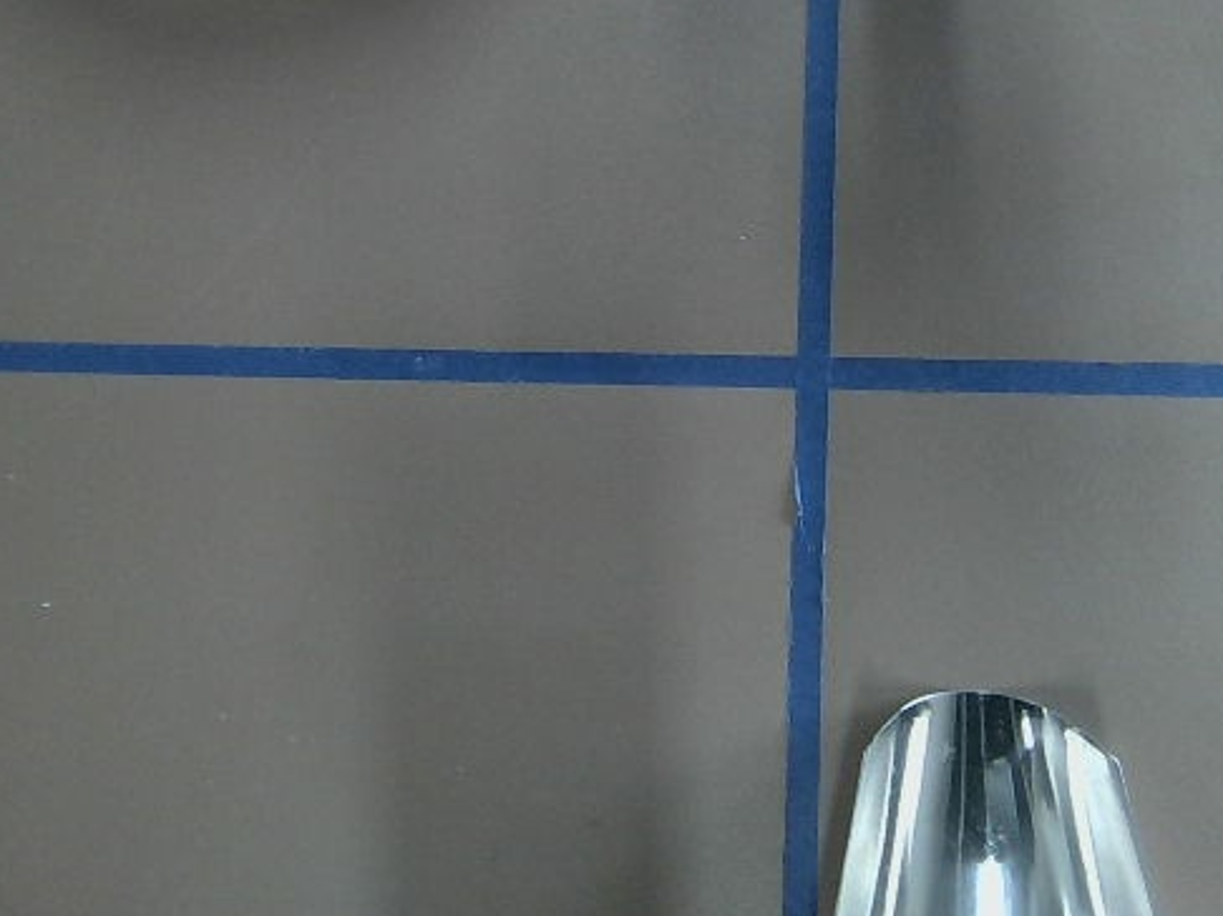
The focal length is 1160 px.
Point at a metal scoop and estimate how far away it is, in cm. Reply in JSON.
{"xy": [995, 897], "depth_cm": 32.2}
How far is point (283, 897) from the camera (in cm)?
36.1
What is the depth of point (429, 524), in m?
0.364
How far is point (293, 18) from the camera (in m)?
0.378
